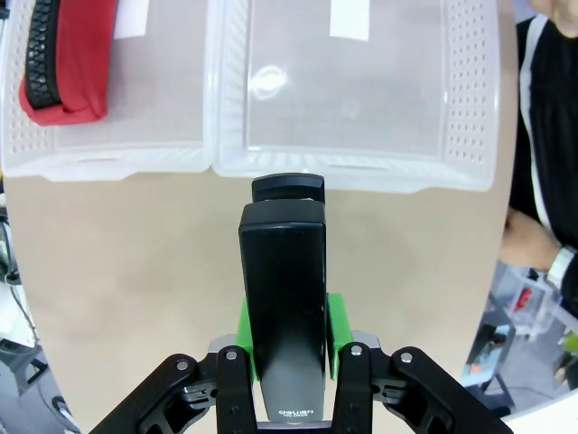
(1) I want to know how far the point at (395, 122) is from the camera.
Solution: roughly 28.0 centimeters
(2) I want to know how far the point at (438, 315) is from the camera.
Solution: roughly 33.9 centimeters
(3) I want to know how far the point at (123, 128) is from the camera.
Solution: roughly 28.1 centimeters
